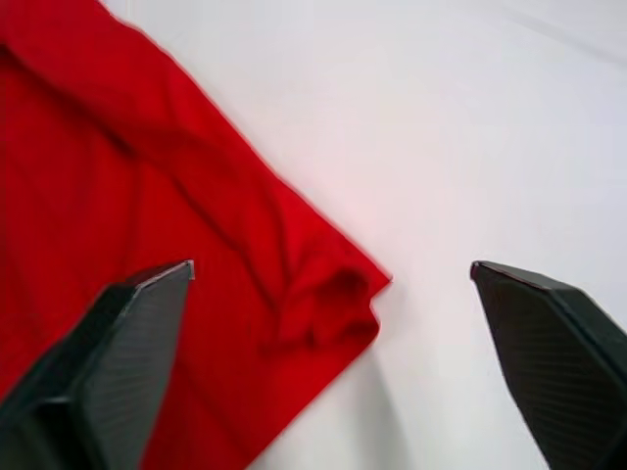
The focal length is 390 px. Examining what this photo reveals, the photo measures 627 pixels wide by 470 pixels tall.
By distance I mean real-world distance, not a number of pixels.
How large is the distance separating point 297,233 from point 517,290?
0.105m

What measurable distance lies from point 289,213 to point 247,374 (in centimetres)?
7.1

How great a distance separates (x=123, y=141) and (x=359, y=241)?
0.137 meters

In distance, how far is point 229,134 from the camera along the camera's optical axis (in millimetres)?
210

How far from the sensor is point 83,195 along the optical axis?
7.44 inches

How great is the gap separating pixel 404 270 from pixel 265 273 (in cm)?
6.3

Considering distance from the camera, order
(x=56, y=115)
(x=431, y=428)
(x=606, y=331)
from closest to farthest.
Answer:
(x=606, y=331) → (x=431, y=428) → (x=56, y=115)

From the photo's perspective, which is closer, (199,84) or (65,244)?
(65,244)

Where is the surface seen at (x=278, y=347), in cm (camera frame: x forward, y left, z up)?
(15.4, 1.4, -4.7)

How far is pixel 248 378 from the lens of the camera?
5.81 inches

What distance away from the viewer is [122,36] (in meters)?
0.252

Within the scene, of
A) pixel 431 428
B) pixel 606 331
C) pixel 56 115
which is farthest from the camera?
pixel 56 115

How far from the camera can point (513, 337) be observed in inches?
3.21

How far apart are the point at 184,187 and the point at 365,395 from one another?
0.129m

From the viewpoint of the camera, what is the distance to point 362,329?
16.0cm

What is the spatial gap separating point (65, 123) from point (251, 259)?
0.142 meters

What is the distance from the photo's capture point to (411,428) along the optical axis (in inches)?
5.68

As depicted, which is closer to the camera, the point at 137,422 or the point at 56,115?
the point at 137,422

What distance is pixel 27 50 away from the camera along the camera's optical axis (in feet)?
0.775

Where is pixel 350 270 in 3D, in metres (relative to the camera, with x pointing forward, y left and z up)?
(0.161, -0.015, -0.017)

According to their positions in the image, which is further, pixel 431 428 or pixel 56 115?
pixel 56 115

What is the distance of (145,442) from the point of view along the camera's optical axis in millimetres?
70

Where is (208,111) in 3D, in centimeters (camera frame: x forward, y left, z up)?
(22.0, 6.1, 6.8)
